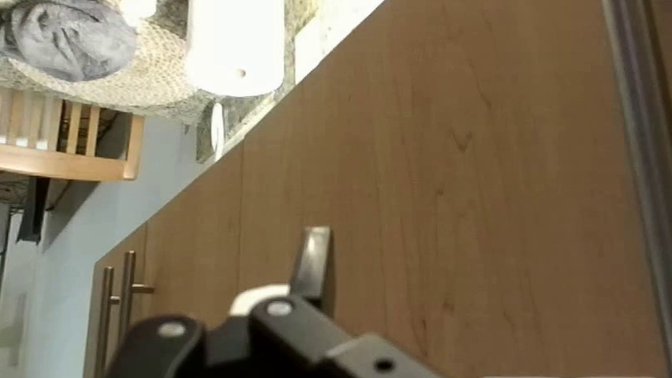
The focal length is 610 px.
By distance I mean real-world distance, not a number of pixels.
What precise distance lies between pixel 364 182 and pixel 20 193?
3.374 m

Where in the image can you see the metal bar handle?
[642,117]

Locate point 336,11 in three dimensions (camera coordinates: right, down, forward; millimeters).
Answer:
(2, -307, 1052)

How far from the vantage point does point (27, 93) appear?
1661 millimetres

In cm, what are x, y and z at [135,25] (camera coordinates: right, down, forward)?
(-37.0, -30.5, 116.9)

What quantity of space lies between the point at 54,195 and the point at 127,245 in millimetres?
2907

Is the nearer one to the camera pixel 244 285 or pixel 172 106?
pixel 244 285

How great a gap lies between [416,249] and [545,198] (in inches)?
3.12

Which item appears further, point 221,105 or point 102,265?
point 221,105

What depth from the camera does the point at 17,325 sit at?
3.930m

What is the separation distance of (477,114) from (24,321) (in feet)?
14.044

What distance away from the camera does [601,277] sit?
20.1 cm

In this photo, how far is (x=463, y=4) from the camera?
28.6 centimetres

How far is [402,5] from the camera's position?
33.2 cm

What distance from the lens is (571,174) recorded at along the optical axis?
0.716ft

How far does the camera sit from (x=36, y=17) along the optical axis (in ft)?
3.562

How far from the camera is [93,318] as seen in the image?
873 mm

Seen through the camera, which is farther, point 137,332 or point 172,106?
point 172,106
